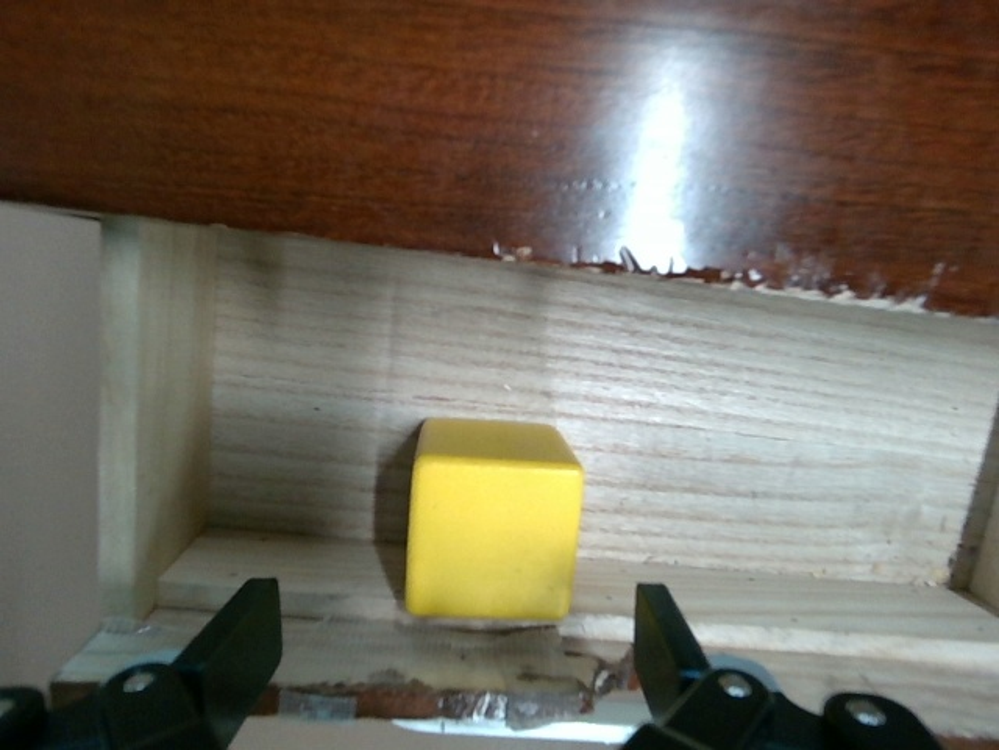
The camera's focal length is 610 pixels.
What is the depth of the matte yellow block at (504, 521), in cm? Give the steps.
Real size ≈ 4.8 cm
Opposite edges: (411, 515), (578, 526)
Size in pixels = √((578 − 411)² + (526 − 515)²) = 167 px
Depth = focal length × real size ÷ size in pixels = 610 × 4.8 ÷ 167 = 17.5 cm
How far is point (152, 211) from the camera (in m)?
0.12
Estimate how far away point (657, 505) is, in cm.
22.6
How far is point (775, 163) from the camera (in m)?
0.12
